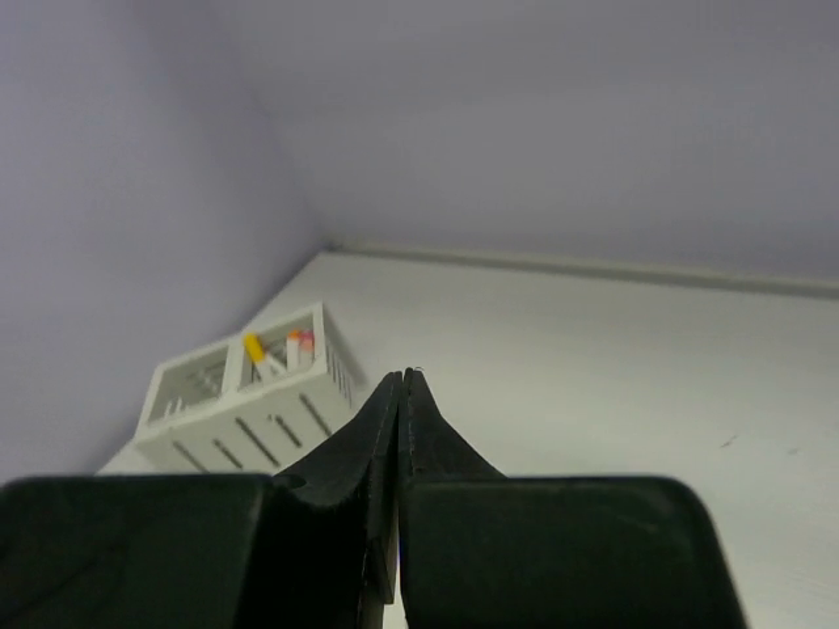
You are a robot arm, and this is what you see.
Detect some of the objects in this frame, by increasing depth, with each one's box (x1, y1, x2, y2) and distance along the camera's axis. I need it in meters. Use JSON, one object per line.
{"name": "white storage box", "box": [135, 304, 358, 473], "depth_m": 0.452}
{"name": "yellow marker", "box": [243, 333, 286, 381], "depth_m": 0.483}

